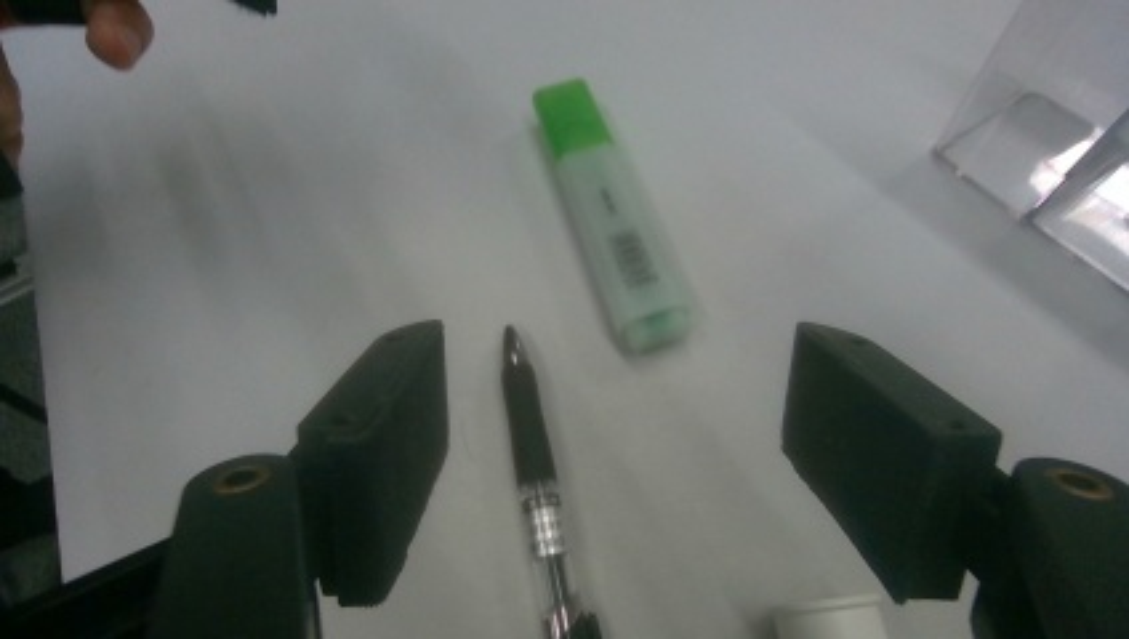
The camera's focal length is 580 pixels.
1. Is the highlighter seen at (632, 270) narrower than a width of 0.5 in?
no
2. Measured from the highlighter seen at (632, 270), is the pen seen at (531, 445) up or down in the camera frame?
down
